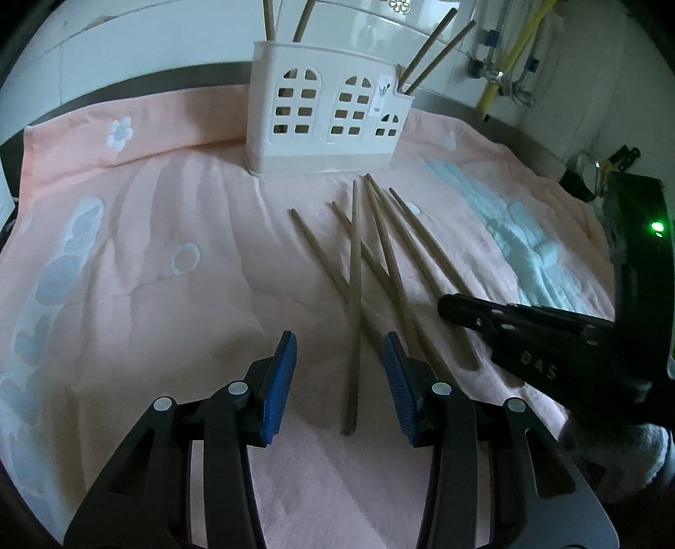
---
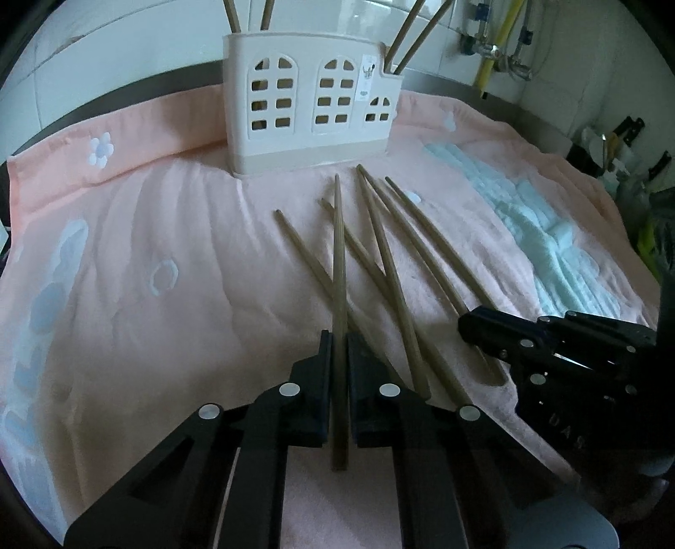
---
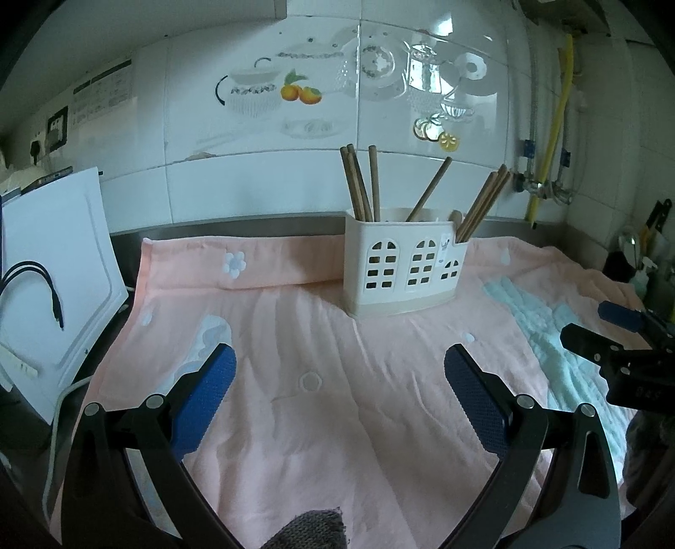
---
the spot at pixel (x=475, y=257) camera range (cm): 49.3
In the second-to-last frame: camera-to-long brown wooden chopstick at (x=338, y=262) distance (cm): 16.7
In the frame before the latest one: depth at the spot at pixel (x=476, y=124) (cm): 40.6
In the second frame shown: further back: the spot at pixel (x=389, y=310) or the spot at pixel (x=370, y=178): spot at pixel (x=370, y=178)
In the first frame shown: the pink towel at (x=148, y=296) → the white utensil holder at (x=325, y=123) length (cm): 22.7
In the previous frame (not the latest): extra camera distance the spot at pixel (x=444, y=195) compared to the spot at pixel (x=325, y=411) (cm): 18.8
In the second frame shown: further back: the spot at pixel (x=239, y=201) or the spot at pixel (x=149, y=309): spot at pixel (x=239, y=201)
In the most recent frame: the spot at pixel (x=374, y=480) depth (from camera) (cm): 16.8
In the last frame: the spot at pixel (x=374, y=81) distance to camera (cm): 34.3
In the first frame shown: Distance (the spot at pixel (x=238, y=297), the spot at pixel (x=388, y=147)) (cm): 26.8
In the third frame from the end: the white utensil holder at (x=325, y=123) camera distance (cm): 23.7
